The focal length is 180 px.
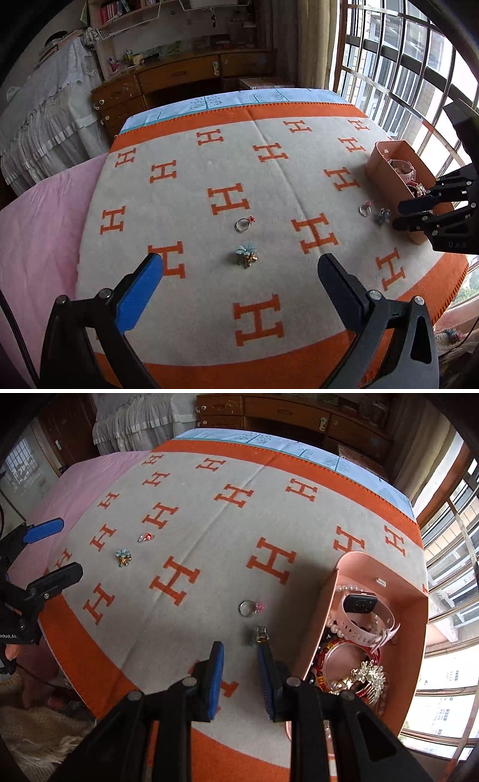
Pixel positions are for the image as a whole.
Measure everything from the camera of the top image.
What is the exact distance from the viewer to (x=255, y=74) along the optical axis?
929 millimetres

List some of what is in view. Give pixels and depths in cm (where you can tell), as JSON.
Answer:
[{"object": "wooden dresser", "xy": [179, 72], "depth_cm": 83.1}, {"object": "barred window", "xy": [404, 59]}, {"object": "blue flower brooch", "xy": [245, 254], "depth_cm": 17.4}, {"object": "pink stone", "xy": [363, 209], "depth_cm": 21.2}, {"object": "red stone", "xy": [244, 224], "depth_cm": 21.2}, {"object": "pink jewelry box", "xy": [382, 167], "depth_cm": 21.1}]

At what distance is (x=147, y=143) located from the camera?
33.0 cm

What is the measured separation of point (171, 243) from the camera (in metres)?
0.20

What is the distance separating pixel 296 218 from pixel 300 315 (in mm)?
112

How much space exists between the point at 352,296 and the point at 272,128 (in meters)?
0.32

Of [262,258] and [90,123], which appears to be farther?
[90,123]

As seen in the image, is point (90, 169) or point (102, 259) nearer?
point (102, 259)

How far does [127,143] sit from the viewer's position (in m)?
0.34

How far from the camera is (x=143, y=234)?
0.689ft

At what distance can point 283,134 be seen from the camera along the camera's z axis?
1.033 feet

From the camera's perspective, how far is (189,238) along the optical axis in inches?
8.06

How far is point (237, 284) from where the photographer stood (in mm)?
172

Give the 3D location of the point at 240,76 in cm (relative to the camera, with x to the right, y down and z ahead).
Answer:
(1.8, -77.0, 92.5)

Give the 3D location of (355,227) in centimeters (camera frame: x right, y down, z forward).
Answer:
(14.8, 3.2, 19.8)

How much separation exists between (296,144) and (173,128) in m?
0.25

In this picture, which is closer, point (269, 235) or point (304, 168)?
point (269, 235)

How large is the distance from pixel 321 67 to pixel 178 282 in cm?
84.9
